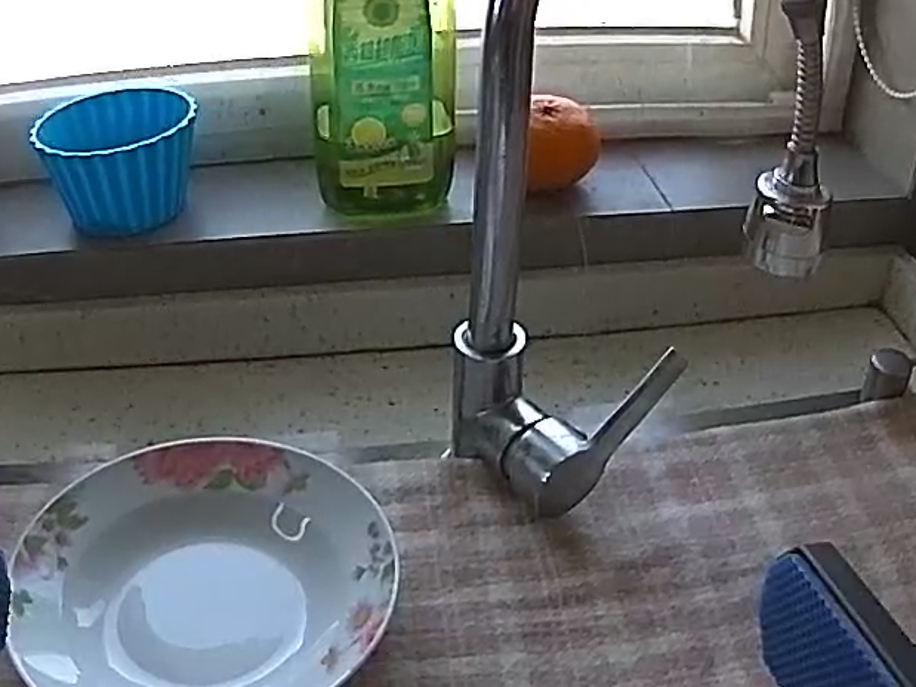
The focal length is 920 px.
- In a swap of the blue cup and the tap, is the blue cup's trip across the image toward the right or left?
= right
- If a push sent the tap sliding away from the blue cup, which direction would it head from the camera's viewpoint, left or right?
= right
- Which side of the checked cloth seen at x=672, y=650 do I nudge, right or left, so it ends up farther from the middle of the image?
= left
